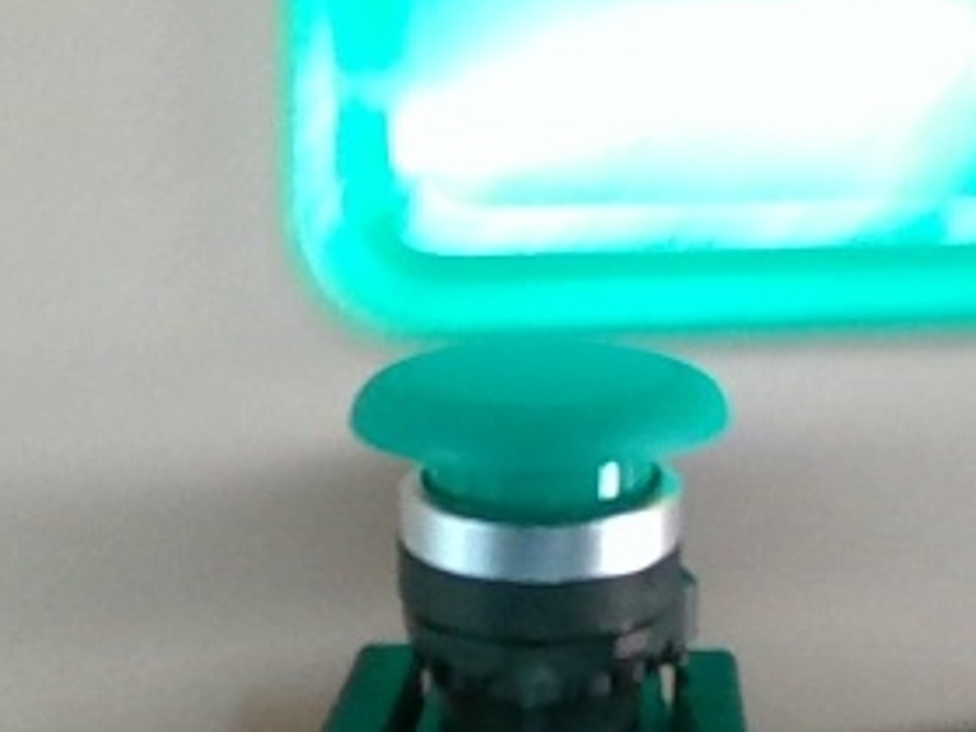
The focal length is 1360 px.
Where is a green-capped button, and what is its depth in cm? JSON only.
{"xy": [540, 443], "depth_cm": 13.3}
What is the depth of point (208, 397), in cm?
29.7
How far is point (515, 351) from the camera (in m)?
0.15
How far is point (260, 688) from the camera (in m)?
0.29
